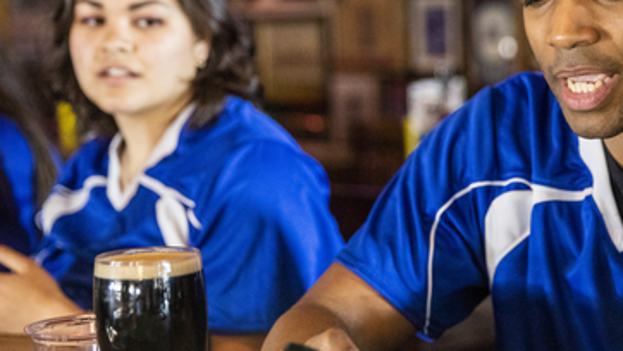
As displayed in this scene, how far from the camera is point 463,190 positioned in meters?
1.57

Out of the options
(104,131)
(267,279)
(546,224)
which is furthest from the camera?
(104,131)

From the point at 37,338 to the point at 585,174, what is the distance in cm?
69

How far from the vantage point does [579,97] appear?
1324 millimetres

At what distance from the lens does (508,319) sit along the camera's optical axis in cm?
155

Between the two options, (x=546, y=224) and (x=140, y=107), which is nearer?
(x=546, y=224)

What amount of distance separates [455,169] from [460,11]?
2695mm

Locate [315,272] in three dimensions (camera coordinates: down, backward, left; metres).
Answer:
(0.16, -1.87, -0.01)

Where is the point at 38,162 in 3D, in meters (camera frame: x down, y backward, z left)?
(-0.03, -2.50, 0.58)

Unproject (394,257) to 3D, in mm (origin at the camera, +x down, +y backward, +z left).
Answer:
(111, -1572, -114)

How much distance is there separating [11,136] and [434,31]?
7.26ft

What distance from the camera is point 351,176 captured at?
4757mm

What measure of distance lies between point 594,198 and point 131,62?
2.84 feet

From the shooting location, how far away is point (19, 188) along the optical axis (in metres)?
2.47

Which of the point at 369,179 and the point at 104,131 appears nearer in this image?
the point at 104,131

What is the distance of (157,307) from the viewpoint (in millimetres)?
1042

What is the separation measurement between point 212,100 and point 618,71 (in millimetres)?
893

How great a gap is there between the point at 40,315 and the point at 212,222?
307 mm

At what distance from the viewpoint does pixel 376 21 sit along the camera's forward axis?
465cm

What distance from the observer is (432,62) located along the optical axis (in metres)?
4.39

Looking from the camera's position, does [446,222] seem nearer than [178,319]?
No

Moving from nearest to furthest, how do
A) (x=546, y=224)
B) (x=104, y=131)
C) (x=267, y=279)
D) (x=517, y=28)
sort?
(x=546, y=224), (x=267, y=279), (x=104, y=131), (x=517, y=28)

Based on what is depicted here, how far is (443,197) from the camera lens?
1.59 m
